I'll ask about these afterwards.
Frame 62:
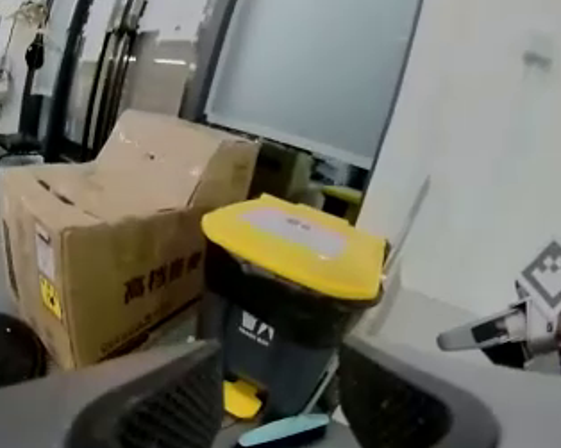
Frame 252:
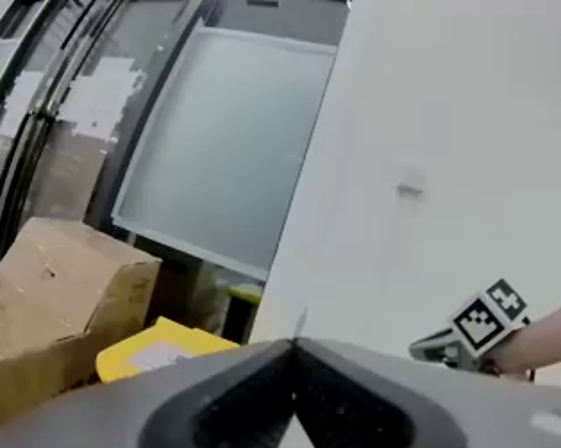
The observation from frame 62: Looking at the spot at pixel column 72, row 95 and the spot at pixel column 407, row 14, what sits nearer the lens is the spot at pixel column 407, row 14.
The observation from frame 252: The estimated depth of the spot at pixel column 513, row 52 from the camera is 84 centimeters.
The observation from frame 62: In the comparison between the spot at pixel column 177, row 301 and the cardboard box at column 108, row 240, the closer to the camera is the cardboard box at column 108, row 240.
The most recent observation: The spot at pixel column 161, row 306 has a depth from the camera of 144 centimeters.
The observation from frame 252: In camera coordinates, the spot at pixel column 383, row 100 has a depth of 87 centimeters.
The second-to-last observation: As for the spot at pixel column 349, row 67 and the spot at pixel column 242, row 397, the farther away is the spot at pixel column 349, row 67.
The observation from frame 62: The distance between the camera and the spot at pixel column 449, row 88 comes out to 62 centimeters.
